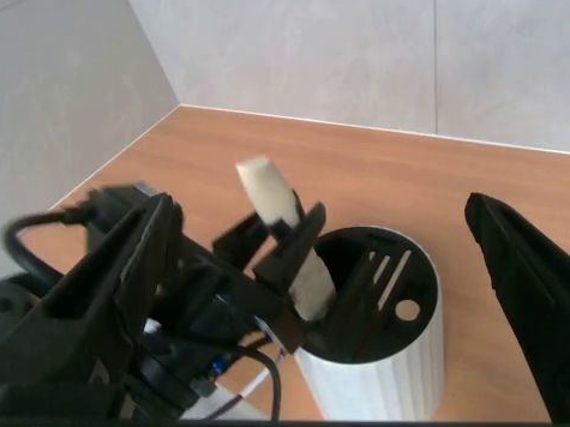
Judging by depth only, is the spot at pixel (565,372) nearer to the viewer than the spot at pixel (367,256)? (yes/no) Yes.
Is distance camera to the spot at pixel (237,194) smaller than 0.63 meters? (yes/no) No.
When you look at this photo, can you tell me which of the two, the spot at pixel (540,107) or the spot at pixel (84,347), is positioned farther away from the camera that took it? The spot at pixel (540,107).
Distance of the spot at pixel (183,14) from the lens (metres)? 0.920 meters.
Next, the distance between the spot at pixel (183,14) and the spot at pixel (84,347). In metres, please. 1.003 meters.
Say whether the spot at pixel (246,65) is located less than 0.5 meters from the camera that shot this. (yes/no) No.
